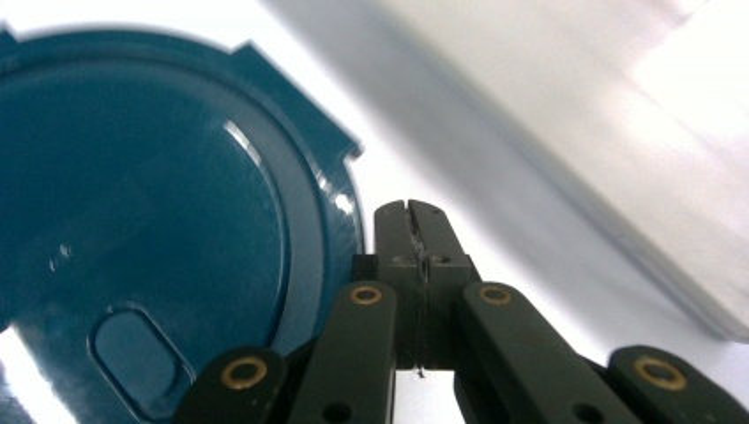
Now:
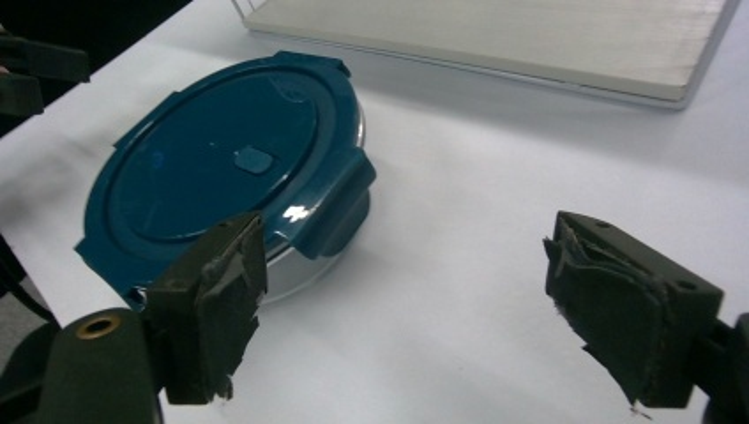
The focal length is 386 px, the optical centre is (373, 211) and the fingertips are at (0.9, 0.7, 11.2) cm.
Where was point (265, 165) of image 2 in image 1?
[159, 385]
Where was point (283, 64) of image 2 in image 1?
[248, 85]
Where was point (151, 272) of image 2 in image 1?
out of view
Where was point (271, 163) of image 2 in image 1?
[170, 382]
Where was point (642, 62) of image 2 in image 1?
[725, 268]
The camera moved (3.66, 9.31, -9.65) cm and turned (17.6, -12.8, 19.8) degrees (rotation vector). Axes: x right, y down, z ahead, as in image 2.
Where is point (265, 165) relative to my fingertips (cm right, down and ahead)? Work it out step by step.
In image 1: (159, 385)
Lens distortion: small
Without the rotation = (159, 385) rotated by (-17.6, 12.8, -19.8) degrees = (325, 593)
Parallax in y = 593 - 165 = 428 px
Pixels from centre = 593 - 211 = 382 px
Depth = (focal length * move down - pixels from centre * move ahead) / parallax = (386 * 9.31 - 382 * (-9.65)) / 428 = (3593.66 - (-3686.3)) / 428 = 7279.96 / 428 = 17.0 cm
Right of the camera = (x - centre x) * depth / focal length = (265 - 373) * 17.0 / 386 = -4.8 cm
Down from the camera = (y - centre y) * depth / focal length = (165 - 211) * 17.0 / 386 = -2.0 cm
Offset = (right, down, depth) - fingertips = (-4.8, -2.0, 17.0) - (0.9, 0.7, 11.2) = (-5.7, -2.7, 5.8) cm
If I closed now, would that point be between the fingertips? no
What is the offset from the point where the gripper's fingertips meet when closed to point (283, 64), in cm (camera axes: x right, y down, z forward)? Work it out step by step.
In image 1: (248, 85)
Lens distortion: small
Without the rotation = (248, 85) rotated by (-17.6, 12.8, -19.8) degrees = (328, 240)
Parallax in y = 240 - 64 = 176 px
Pixels from centre = 240 - 211 = 29 px
Depth = (focal length * move down - pixels from centre * move ahead) / parallax = (386 * 9.31 - 29 * (-9.65)) / 176 = (3593.66 - (-279.85)) / 176 = 3873.51 / 176 = 22.0 cm
Right of the camera = (x - centre x) * depth / focal length = (283 - 373) * 22.0 / 386 = -5.1 cm
Down from the camera = (y - centre y) * depth / focal length = (64 - 211) * 22.0 / 386 = -8.4 cm
Offset = (right, down, depth) - fingertips = (-5.1, -8.4, 22.0) - (0.9, 0.7, 11.2) = (-6.0, -9.1, 10.8) cm
If I closed now, would that point be between the fingertips? no
